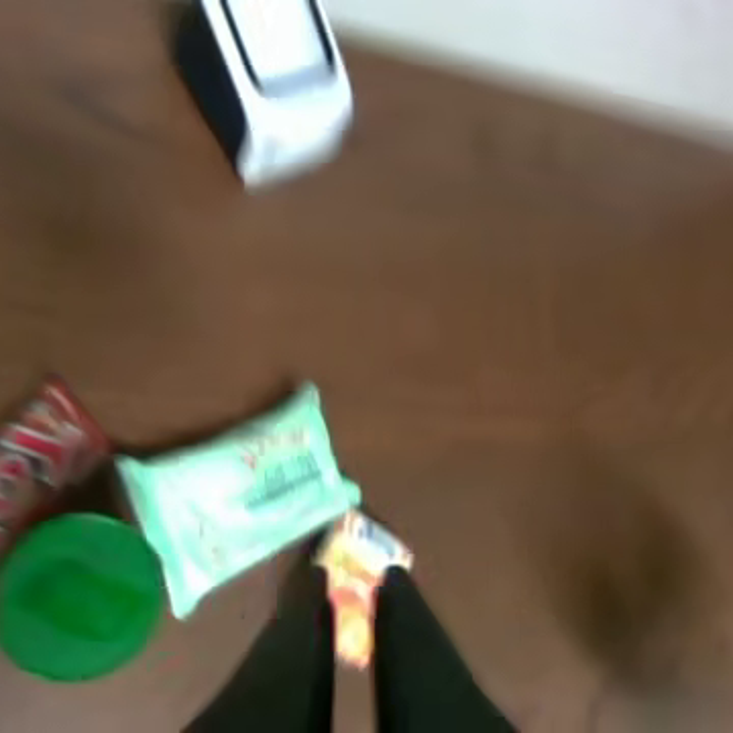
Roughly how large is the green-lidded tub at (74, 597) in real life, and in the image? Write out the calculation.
Actual span ≈ 6.5 cm
Edges: (24, 536), (127, 660)
Apparent span = √((127 − 24)² + (660 − 536)²) = 161 px
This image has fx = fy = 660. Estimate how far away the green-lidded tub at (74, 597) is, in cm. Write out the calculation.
Depth = focal length × actual span / apparent span = 660 × 6.5 / 161 = 26.6 cm
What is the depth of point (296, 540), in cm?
40.4
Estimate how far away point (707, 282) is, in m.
0.706
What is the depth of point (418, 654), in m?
0.068
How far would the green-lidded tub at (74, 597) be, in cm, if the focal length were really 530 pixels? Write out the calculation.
Depth = focal length × actual span / apparent span = 530 × 6.5 / 161 = 21.4 cm
